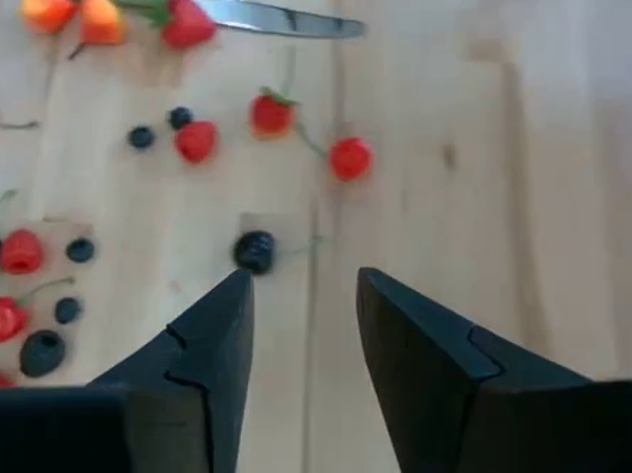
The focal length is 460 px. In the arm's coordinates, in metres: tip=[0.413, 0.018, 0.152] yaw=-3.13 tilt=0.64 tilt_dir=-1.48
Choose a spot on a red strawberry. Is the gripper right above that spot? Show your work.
Red strawberry: pixel (196, 138)
Going straight down, the gripper lands at: (307, 327)
Error right in the image ≈ -0.064 m
Error up in the image ≈ 0.107 m
Image right, in the arm's axes = (cos(yaw), sin(yaw)) = (cos(-3.13), sin(-3.13)) = (-1.000, -0.012)
Image up, in the arm's axes = (-sin(yaw), cos(yaw)) = (0.012, -1.000)
Move = error right × image right + error up × image up = -0.064 × (-1.000, -0.012) + 0.107 × (0.012, -1.000) = (0.065, -0.106) m
Target = tip + move = (0.413, 0.018) + (0.065, -0.106) = (0.478, -0.088) m
Length of the move = √(0.065² + (-0.106)²) = 0.124 m
Lined up (within 0.02 m)? 0.124 ≥ 0.02, so no
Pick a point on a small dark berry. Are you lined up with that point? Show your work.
Small dark berry: pixel (255, 245)
Going straight down, the gripper lands at: (307, 327)
Error right in the image ≈ -0.028 m
Error up in the image ≈ 0.043 m
Image right, in the arm's axes = (cos(yaw), sin(yaw)) = (cos(-3.13), sin(-3.13)) = (-1.000, -0.012)
Image up, in the arm's axes = (-sin(yaw), cos(yaw)) = (0.012, -1.000)
Move = error right × image right + error up × image up = -0.028 × (-1.000, -0.012) + 0.043 × (0.012, -1.000) = (0.029, -0.043) m
Target = tip + move = (0.413, 0.018) + (0.029, -0.043) = (0.442, -0.025) m
Length of the move = √(0.029² + (-0.043)²) = 0.052 m
Lined up (within 0.02 m)? 0.052 ≥ 0.02, so no
